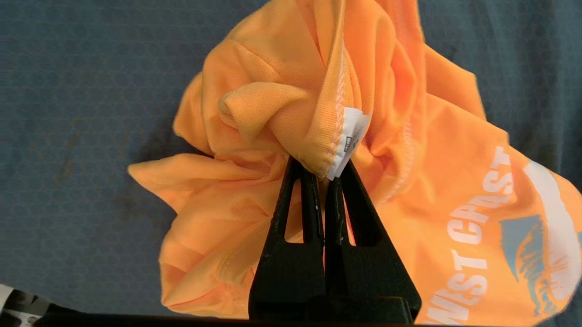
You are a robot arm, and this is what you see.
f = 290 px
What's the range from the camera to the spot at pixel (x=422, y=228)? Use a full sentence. From the lens, the spot at pixel (x=422, y=228) is about 16.6 centimetres away.
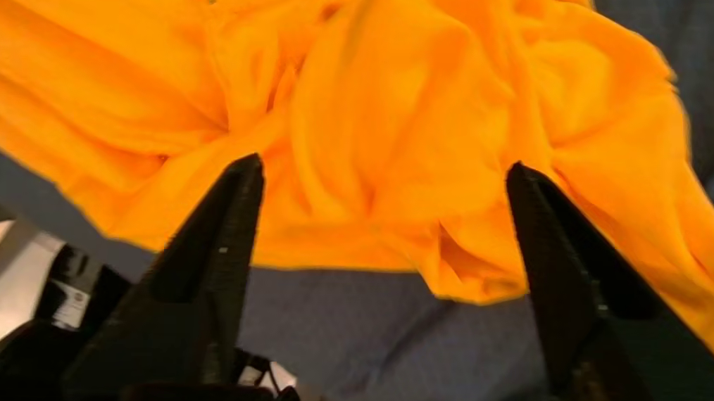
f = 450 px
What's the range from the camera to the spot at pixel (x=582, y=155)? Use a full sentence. From the lens, the spot at pixel (x=582, y=155) is about 18.6 centimetres away.
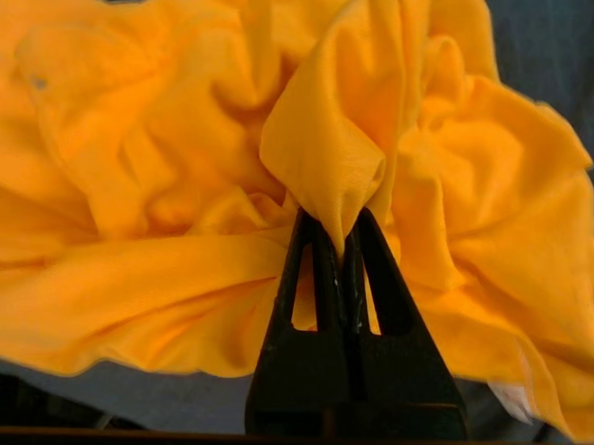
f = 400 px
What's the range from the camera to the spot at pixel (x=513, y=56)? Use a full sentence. From the lens, the spot at pixel (x=513, y=56) is about 15.1 centimetres away.
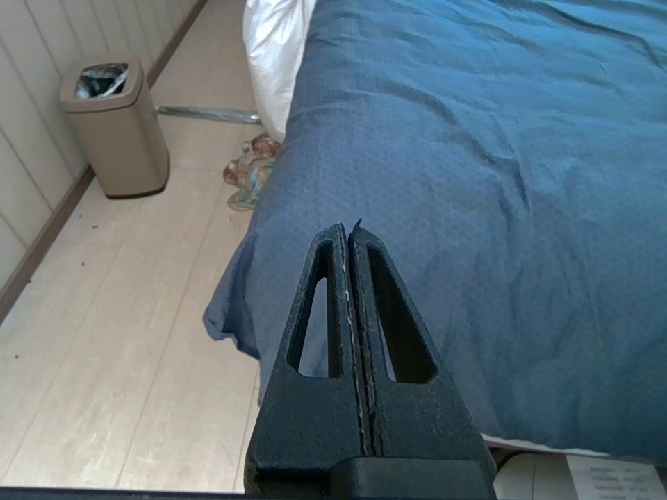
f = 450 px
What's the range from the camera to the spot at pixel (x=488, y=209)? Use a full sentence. From the lens, the spot at pixel (x=488, y=209) is about 37.7 centimetres away.
